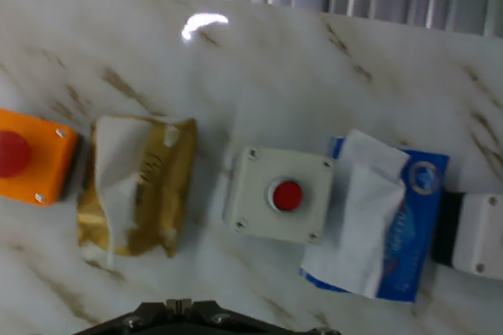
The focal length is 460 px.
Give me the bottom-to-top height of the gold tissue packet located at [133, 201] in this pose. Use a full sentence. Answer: In this pose, the height of the gold tissue packet located at [133, 201] is 9.6 cm.
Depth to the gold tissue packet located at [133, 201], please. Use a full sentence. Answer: The depth at the gold tissue packet located at [133, 201] is 38.0 cm.
